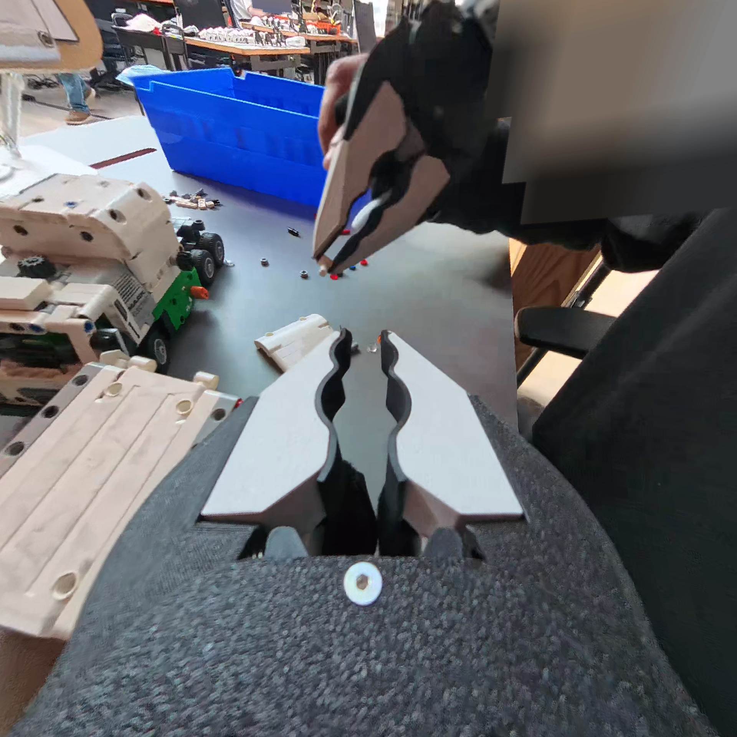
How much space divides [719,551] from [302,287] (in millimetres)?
333

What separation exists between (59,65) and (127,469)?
48.7cm

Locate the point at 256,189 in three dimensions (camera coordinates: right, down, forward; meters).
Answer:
(-0.159, -0.257, 0.442)

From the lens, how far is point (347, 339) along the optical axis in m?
0.131

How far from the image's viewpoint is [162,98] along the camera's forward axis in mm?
384

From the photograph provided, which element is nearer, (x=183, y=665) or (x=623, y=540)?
(x=183, y=665)

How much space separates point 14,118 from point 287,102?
14.10 inches

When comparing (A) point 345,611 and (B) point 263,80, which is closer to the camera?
(A) point 345,611

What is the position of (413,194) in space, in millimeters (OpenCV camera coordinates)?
(29, -110, 196)

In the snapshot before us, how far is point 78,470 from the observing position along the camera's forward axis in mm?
115

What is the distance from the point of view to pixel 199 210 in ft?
1.276

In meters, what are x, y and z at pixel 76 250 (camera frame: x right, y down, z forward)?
(-0.164, -0.066, 0.174)

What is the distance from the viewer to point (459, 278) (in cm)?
35.3

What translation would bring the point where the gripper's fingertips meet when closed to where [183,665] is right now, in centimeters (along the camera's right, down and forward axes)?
(-2.5, 5.4, -11.1)

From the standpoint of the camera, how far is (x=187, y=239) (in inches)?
11.76

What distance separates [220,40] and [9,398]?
3644 millimetres

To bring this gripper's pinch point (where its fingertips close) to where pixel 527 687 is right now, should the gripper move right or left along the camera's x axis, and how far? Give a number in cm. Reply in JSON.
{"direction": "right", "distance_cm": 2.0}

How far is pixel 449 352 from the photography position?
270 millimetres

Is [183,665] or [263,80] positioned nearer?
[183,665]

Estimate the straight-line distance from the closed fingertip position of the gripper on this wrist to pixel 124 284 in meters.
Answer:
0.146

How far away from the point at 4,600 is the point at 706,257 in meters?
0.351

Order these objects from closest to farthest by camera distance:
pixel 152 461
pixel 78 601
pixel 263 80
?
pixel 78 601
pixel 152 461
pixel 263 80

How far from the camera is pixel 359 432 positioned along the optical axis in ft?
0.679

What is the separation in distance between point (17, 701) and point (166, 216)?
24.5 centimetres

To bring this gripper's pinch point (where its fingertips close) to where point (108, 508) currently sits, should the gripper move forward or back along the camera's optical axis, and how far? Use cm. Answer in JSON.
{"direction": "back", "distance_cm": 4.4}

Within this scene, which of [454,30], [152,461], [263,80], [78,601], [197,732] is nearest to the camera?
[197,732]

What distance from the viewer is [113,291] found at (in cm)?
16.3
